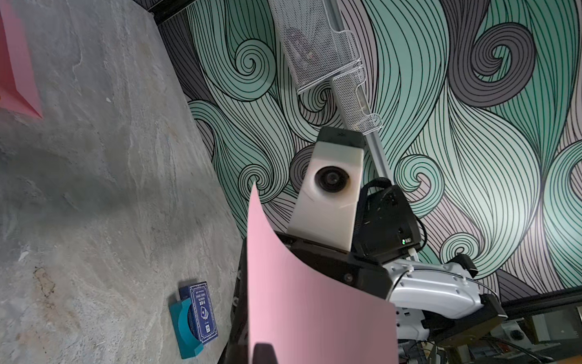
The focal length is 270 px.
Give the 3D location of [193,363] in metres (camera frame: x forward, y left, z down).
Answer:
(0.390, 0.151, 0.264)

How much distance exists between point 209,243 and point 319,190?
1.423 feet

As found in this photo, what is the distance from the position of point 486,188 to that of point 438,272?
0.456 meters

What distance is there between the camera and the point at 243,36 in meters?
0.748

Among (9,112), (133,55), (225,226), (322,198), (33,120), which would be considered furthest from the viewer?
(225,226)

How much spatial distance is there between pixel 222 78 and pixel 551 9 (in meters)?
0.745

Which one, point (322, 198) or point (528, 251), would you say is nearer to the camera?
point (322, 198)

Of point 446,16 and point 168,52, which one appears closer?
point 446,16

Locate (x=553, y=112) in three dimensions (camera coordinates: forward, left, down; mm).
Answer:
(731, -585, -143)

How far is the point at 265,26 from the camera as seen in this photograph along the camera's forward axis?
2.431ft

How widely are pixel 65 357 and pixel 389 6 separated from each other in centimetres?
85.6

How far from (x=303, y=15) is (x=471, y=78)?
419 millimetres

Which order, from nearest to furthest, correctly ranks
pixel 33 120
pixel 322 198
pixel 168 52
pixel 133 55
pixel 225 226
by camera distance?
pixel 322 198, pixel 33 120, pixel 133 55, pixel 225 226, pixel 168 52

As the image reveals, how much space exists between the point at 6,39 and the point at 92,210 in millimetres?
190

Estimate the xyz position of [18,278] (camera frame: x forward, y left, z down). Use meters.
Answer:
(0.209, 0.246, 0.081)

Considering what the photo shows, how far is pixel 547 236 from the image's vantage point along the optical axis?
77.3 cm

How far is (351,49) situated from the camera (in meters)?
0.651

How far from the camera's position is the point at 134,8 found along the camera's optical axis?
0.613 metres

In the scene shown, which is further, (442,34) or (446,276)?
(442,34)

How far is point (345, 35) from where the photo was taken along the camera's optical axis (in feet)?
2.130

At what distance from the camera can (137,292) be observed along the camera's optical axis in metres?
0.334

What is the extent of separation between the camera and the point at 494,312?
16.61 inches

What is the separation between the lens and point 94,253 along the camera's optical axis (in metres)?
0.293
